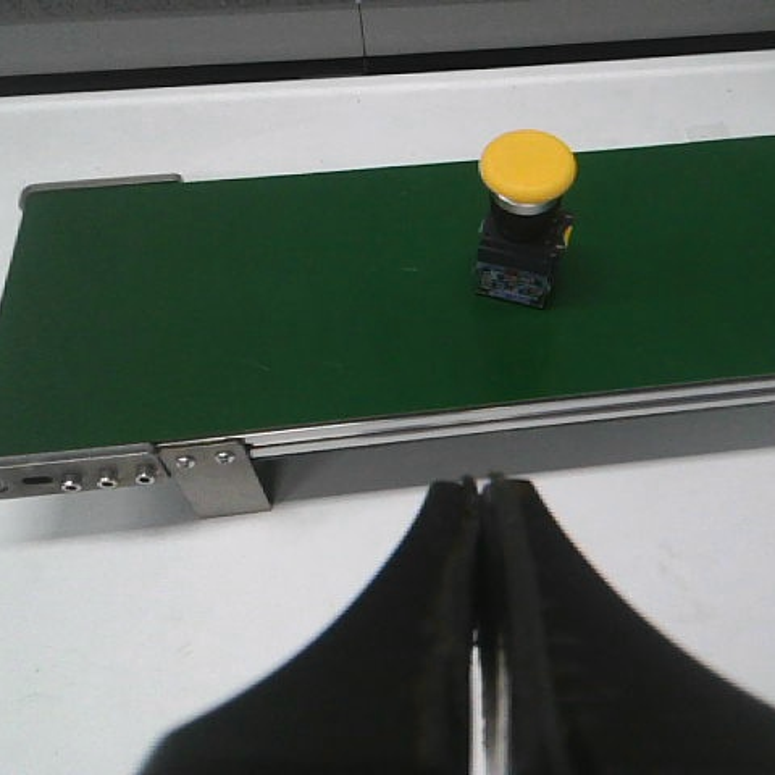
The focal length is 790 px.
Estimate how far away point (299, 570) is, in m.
0.36
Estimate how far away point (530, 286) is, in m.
0.35
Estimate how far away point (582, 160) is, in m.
0.41
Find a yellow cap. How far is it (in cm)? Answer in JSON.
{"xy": [527, 165], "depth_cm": 30.2}
